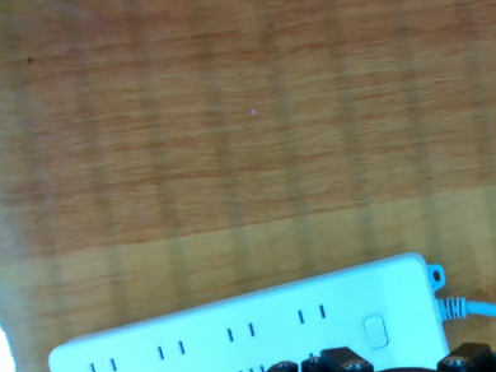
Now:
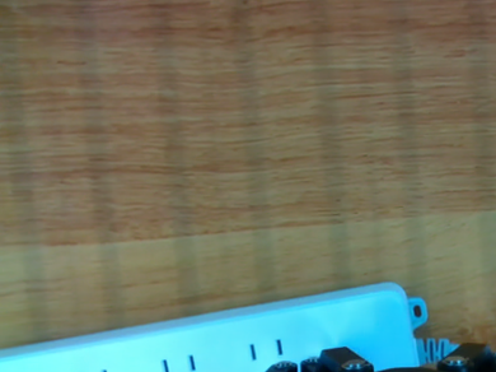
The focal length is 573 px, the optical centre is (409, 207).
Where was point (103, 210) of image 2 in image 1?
[168, 211]
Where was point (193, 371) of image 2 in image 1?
[253, 336]
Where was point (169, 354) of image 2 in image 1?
[232, 324]
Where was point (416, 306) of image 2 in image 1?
[435, 271]
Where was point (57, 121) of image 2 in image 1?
[126, 140]
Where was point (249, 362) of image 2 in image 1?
[299, 325]
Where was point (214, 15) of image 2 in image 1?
[246, 41]
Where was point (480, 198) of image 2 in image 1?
[482, 174]
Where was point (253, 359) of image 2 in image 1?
[302, 323]
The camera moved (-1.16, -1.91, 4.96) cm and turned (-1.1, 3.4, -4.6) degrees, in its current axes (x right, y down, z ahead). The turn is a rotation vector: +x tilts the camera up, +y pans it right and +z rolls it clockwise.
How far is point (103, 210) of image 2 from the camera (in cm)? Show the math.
Same point in image 1: (168, 211)
Lens distortion: small
With the camera's turn undone = (168, 211) rotated by (1.1, -3.4, 4.6) degrees = (128, 179)
Shift in y = 179 − 210 = -31 px
Pixels from centre = 179 − 207 = -28 px
Depth = (focal length × move down − pixels from centre × move ahead) ÷ shift = (573 × (-1.91) − (-28) × 4.96) ÷ (-31) = (-1094.43 − (-138.88)) ÷ (-31) = -955.55 ÷ (-31) = 30.8 cm
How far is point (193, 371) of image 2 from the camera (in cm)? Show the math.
Same point in image 1: (253, 336)
Lens distortion: small
With the camera's turn undone = (253, 336) rotated by (1.1, -3.4, 4.6) degrees = (207, 312)
Shift in y = 312 − 371 = -59 px
Pixels from centre = 312 − 207 = 105 px
Depth = (focal length × move down − pixels from centre × move ahead) ÷ shift = (573 × (-1.91) − 105 × 4.96) ÷ (-59) = (-1094.43 − 520.8) ÷ (-59) = -1615.23 ÷ (-59) = 27.4 cm
